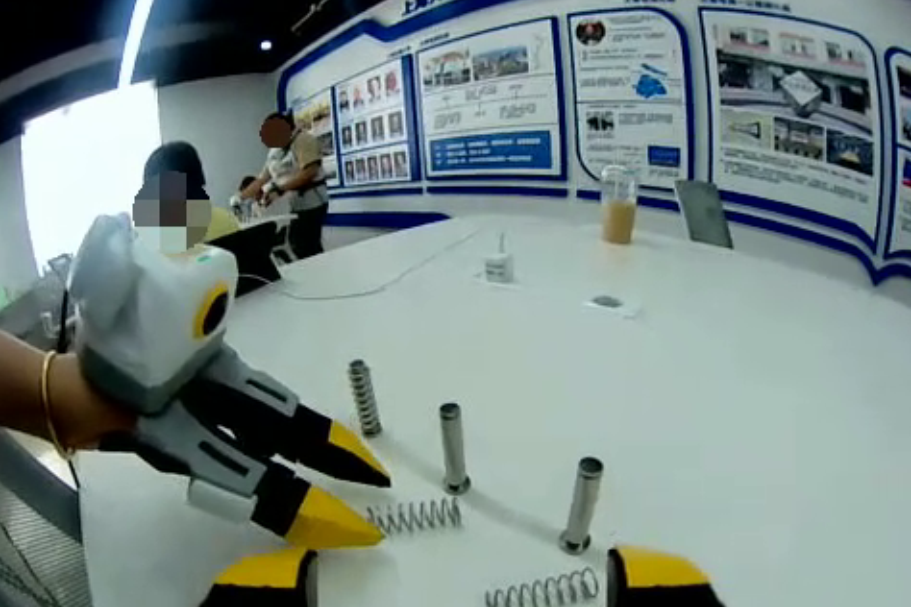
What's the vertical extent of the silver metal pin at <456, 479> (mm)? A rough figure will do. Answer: It's 57mm tall.
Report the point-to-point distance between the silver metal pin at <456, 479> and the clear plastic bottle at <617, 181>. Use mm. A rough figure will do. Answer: They're about 784mm apart.
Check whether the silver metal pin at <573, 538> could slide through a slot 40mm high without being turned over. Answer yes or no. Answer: no
